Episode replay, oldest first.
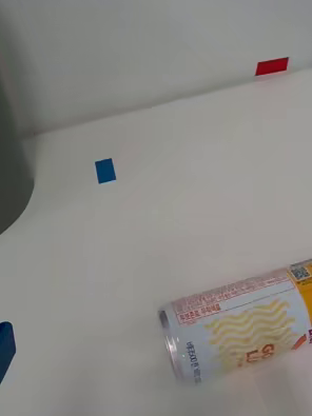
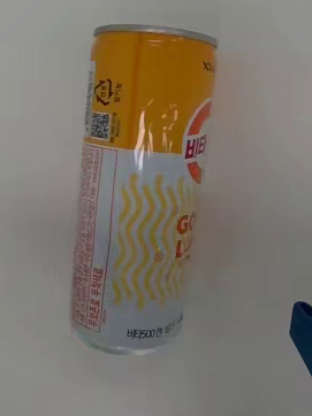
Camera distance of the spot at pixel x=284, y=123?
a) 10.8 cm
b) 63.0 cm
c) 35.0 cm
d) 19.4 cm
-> d) 19.4 cm
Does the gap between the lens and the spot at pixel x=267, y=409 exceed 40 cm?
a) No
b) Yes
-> a) No
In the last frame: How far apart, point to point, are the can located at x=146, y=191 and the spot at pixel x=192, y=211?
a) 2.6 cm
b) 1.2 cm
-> a) 2.6 cm
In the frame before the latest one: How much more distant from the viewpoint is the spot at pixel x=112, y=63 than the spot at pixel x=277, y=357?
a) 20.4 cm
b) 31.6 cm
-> a) 20.4 cm
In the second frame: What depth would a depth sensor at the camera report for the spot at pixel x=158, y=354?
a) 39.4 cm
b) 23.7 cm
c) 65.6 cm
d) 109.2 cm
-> b) 23.7 cm
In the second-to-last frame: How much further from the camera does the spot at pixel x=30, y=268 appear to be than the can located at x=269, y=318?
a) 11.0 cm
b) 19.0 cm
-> a) 11.0 cm
